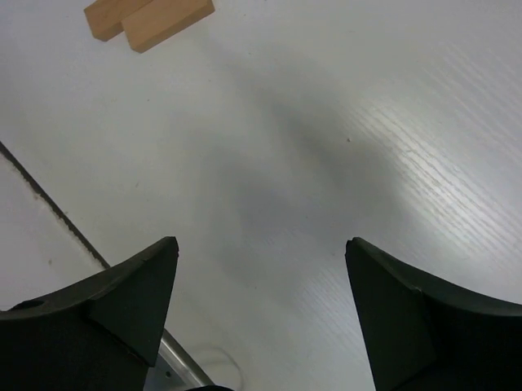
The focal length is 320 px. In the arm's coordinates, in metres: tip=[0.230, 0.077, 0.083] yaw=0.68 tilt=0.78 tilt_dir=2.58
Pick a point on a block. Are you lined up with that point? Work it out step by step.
Block: pixel (161, 18)
Where the gripper would land if lowered straight down: (303, 211)
Error right in the image ≈ -0.109 m
Error up in the image ≈ 0.148 m
Image right, in the arm's axes = (cos(yaw), sin(yaw)) = (cos(0.68), sin(0.68)) = (0.778, 0.629)
Image up, in the arm's axes = (-sin(yaw), cos(yaw)) = (-0.629, 0.778)
Move = error right × image right + error up × image up = -0.109 × (0.778, 0.629) + 0.148 × (-0.629, 0.778) = (-0.178, 0.047) m
Target = tip + move = (0.230, 0.077) + (-0.178, 0.047) = (0.052, 0.124) m
Distance to move = √((-0.178)² + 0.047²) = 0.184 m
Lined up (within 0.02 m)? 0.184 ≥ 0.02, so no
